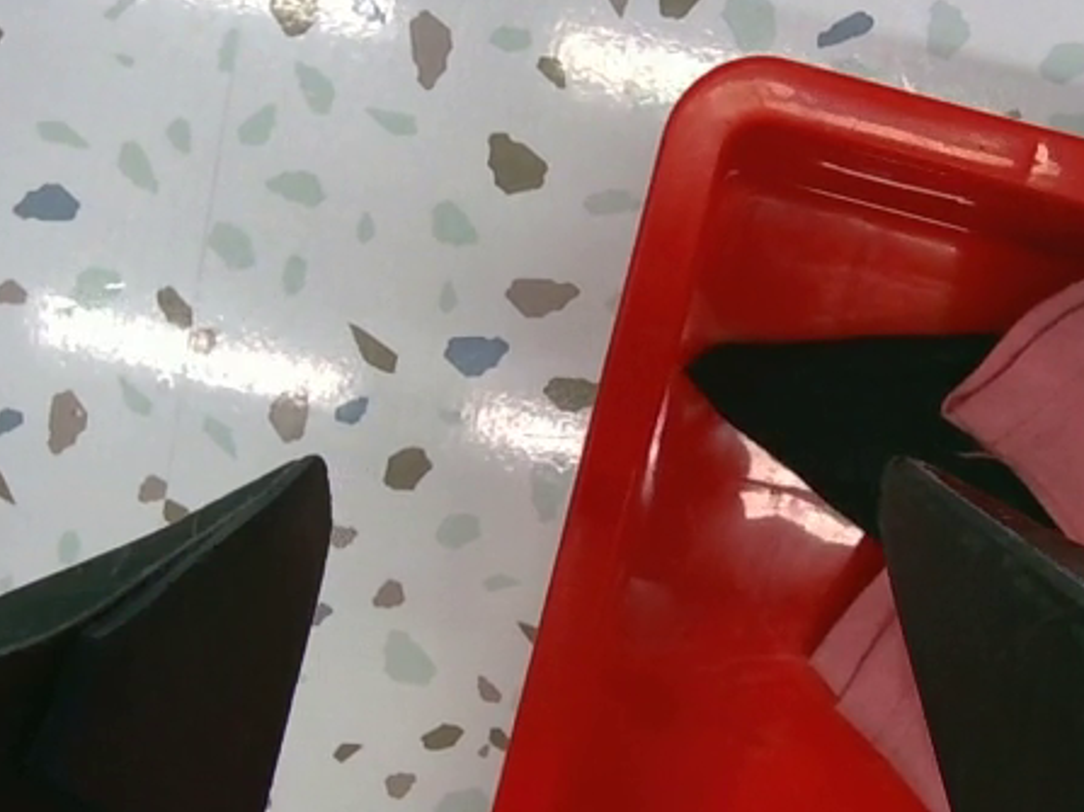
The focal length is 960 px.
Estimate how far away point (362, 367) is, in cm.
28.7
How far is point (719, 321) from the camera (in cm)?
27.7
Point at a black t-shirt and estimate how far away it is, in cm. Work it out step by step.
Location: (835, 408)
Edge pixels: (865, 337), (872, 536)
Span in the image = √((872 − 865)² + (536 − 337)²) = 199 px
Physical span ≈ 5.6 cm
Depth = focal length × physical span / span in the image = 960 × 5.6 / 199 = 27.0 cm
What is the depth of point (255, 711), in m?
0.12
